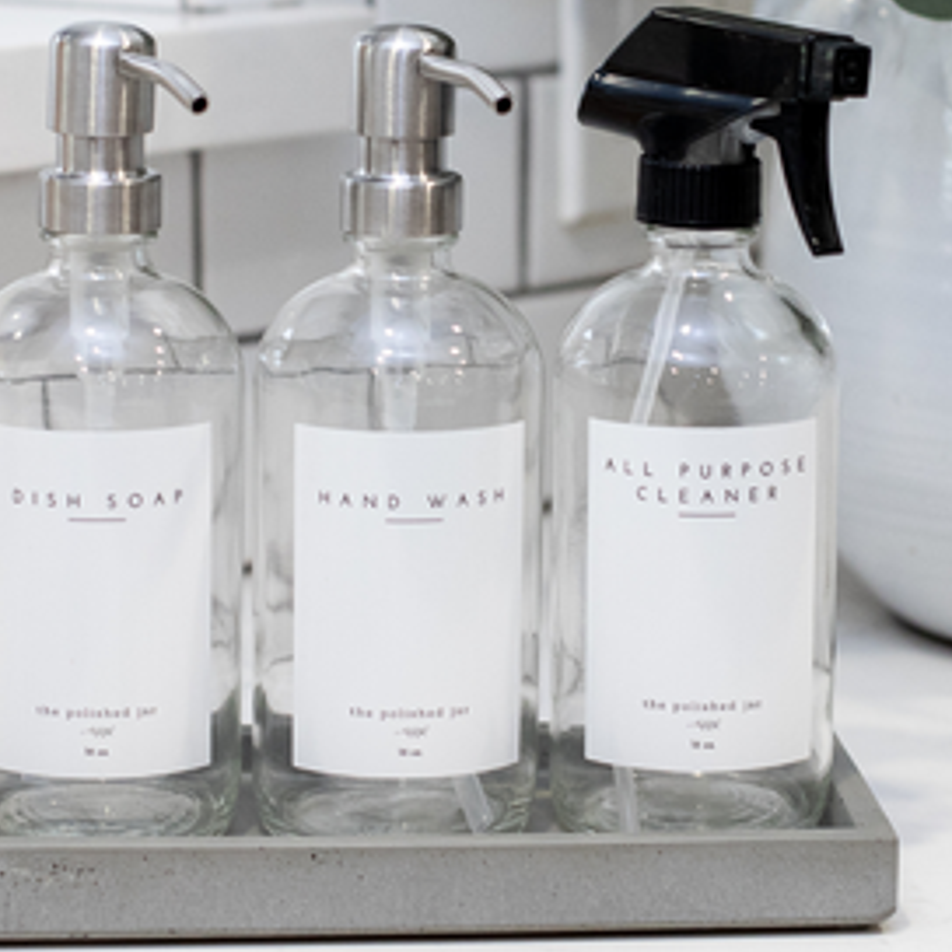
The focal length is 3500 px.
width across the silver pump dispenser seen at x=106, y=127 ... 4.2 cm
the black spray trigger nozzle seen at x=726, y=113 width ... 6.7 cm
